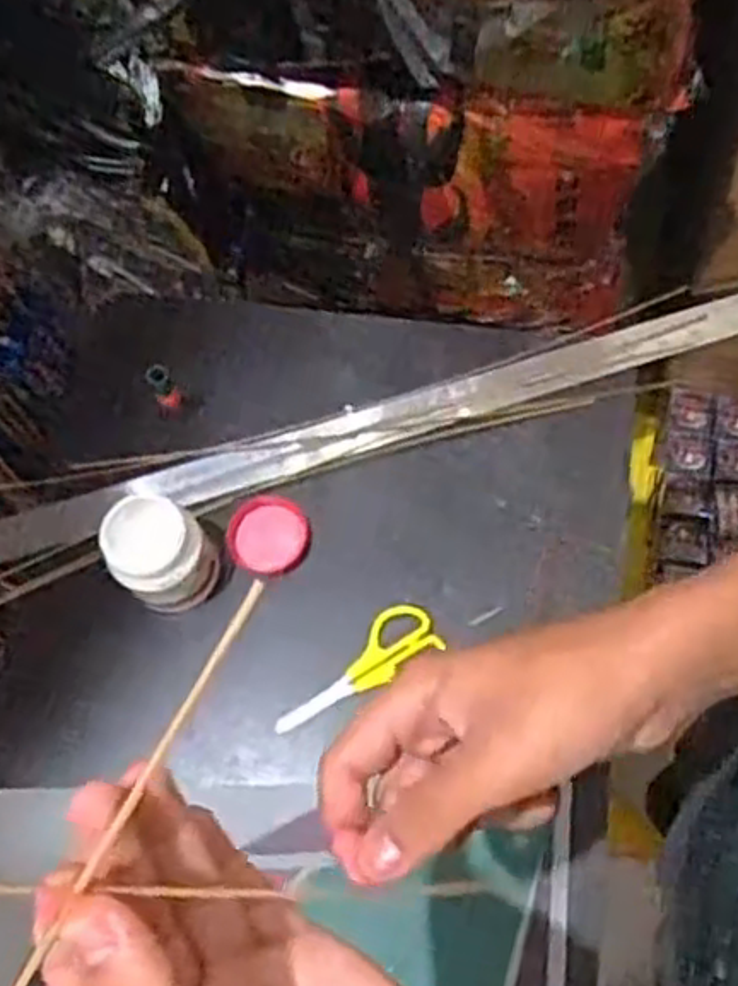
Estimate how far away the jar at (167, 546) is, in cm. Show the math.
Opposite edges: (112, 505), (206, 600)
Physical size ≈ 8.3 cm
Size in pixels = √((206 − 112)² + (600 − 505)²) = 134 px
Focal length ≈ 1030 px
Depth = focal length × physical size ÷ size in pixels = 1030 × 8.3 ÷ 134 = 63.8 cm
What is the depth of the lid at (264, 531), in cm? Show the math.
Opposite edges: (226, 536), (312, 536)
Physical size ≈ 5.8 cm
Size in pixels = 312 − 226 = 86 px
Depth = focal length × physical size ÷ size in pixels = 1030 × 5.8 ÷ 86 = 69.5 cm
